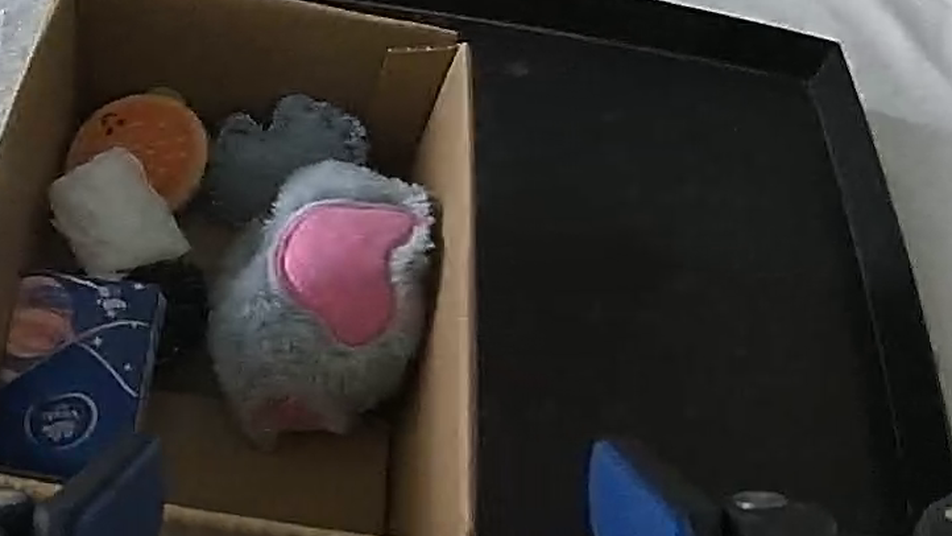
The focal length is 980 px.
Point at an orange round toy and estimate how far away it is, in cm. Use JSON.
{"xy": [143, 139], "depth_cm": 35.4}
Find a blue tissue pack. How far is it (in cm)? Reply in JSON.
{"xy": [77, 383], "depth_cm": 29.7}
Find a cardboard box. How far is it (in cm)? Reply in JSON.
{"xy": [439, 343], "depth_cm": 29.6}
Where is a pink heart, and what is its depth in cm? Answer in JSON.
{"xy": [327, 310], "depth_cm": 29.6}
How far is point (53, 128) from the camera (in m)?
0.337
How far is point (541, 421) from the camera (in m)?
0.371
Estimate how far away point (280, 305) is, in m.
0.290
